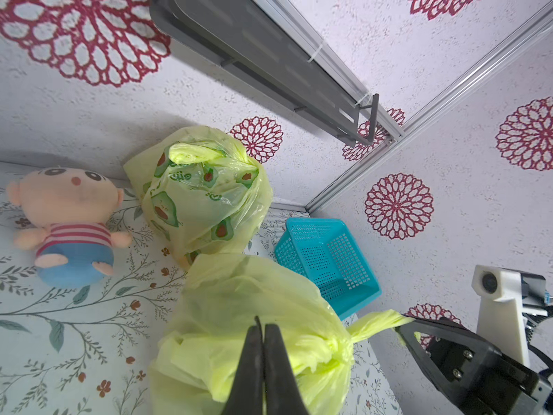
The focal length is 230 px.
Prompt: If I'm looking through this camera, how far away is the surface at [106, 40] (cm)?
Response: 28.8 cm.

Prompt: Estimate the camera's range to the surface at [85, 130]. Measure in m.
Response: 0.366 m.

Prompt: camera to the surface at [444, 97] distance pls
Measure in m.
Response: 0.678 m.

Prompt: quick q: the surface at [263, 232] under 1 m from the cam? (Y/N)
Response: Y.

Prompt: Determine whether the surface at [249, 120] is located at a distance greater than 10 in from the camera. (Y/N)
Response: Y.

